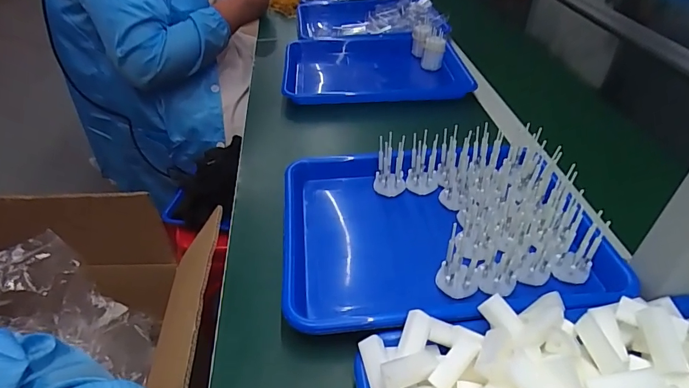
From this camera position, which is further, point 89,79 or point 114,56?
point 89,79

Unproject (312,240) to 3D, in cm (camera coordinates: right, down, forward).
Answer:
(-3.6, 5.2, 46.2)

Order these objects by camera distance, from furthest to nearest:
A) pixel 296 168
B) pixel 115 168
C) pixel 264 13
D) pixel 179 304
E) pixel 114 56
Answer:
1. pixel 115 168
2. pixel 264 13
3. pixel 114 56
4. pixel 179 304
5. pixel 296 168

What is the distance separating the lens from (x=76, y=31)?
3.042 feet

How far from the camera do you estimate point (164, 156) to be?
1.042 metres

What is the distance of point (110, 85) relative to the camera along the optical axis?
39.16 inches

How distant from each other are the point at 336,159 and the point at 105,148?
89.5 centimetres

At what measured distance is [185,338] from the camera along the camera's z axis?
0.715 m

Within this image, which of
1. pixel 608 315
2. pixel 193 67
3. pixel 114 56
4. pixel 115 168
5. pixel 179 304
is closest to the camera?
pixel 608 315

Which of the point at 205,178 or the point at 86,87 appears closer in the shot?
the point at 205,178

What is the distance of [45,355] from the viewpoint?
0.348 m

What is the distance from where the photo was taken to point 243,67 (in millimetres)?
1201

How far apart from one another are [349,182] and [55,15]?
0.846 meters

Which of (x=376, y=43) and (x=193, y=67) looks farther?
(x=193, y=67)

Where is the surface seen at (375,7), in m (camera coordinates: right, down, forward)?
(0.078, -0.467, 1.047)

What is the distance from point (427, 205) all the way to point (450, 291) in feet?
0.439

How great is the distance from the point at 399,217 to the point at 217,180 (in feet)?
1.711

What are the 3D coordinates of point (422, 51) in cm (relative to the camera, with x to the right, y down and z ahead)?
(15.0, -27.4, 80.1)

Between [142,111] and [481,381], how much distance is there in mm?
985

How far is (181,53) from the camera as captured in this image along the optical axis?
97.3 cm

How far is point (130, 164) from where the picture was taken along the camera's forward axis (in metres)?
1.174

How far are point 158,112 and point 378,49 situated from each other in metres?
0.550

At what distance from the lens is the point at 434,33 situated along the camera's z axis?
0.778 metres
